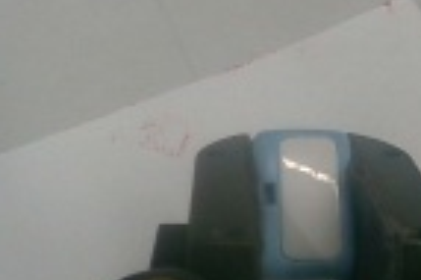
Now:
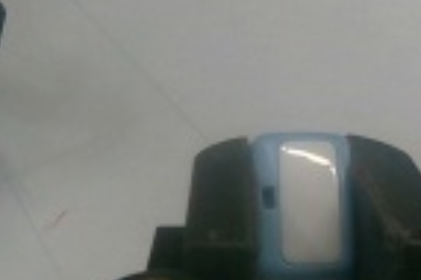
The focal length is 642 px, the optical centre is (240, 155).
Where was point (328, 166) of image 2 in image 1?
moved
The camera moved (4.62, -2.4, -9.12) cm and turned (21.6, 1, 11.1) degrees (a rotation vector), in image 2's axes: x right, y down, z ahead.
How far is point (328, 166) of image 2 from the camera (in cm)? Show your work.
Match in image 1: it moved, so can't triangulate
Depth by eye ≈ 9.4 cm
